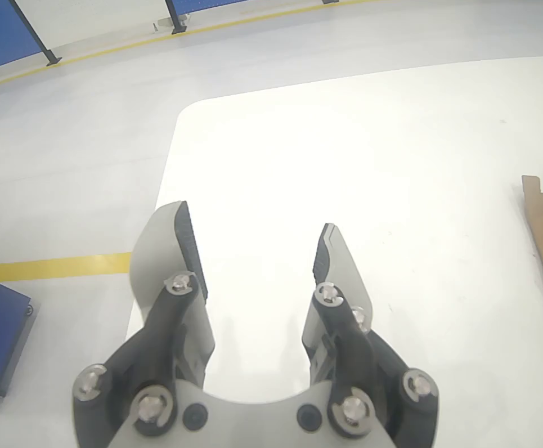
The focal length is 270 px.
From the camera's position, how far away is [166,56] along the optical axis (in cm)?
236.7

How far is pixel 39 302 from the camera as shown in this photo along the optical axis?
46.47 inches

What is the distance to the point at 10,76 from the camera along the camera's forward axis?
9.207 feet

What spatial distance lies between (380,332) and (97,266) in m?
1.384

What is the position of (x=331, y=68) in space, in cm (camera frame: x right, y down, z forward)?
(41.0, -105.5, 186.1)

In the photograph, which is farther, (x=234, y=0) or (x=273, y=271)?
(x=234, y=0)

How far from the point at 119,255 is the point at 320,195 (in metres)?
1.227

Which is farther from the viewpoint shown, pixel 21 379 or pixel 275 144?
pixel 21 379

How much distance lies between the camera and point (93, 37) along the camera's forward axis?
2.690 m

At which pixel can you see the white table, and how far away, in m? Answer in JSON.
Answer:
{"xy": [333, 160], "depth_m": 0.398}

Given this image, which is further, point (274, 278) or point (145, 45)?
point (145, 45)

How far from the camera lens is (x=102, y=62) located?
99.46 inches

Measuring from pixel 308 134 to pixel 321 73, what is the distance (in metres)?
1.684

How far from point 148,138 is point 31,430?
1.591 meters

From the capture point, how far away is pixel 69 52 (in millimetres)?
2775

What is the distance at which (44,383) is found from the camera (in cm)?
97.6

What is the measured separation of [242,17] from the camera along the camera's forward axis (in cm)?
260.6

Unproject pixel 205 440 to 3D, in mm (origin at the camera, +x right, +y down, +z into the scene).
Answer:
(-14, 46, 54)
